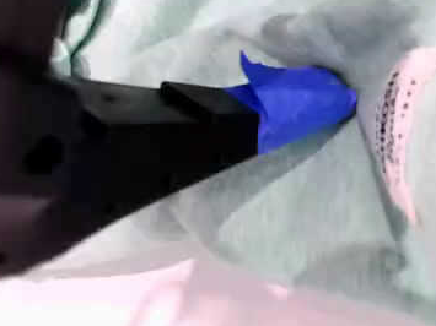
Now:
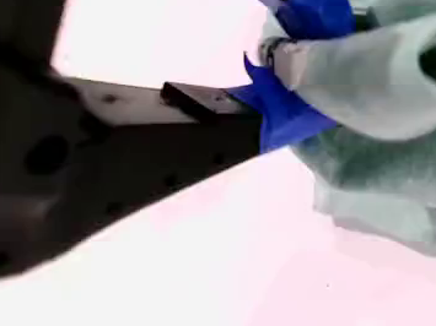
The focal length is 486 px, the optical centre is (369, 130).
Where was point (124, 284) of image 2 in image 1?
out of view
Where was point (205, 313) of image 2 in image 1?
out of view
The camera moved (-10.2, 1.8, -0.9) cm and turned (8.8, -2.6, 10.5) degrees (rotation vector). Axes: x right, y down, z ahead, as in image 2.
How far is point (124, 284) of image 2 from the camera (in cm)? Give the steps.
In image 1: out of view, so can't triangulate
Depth ≈ 25.7 cm
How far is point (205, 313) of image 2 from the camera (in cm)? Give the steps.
In image 1: out of view, so can't triangulate
Depth ≈ 22.2 cm
